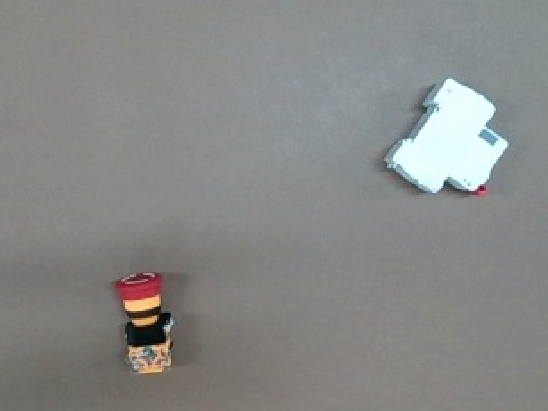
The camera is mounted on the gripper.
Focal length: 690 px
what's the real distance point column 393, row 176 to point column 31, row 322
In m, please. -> They're about 0.323 metres apart.
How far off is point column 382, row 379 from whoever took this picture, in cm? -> About 57.5 centimetres from the camera.
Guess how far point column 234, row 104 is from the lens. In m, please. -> The depth is 0.559 metres.
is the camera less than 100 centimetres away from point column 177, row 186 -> yes
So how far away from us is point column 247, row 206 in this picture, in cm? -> It's roughly 56.3 centimetres from the lens.
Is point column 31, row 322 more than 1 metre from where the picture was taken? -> no
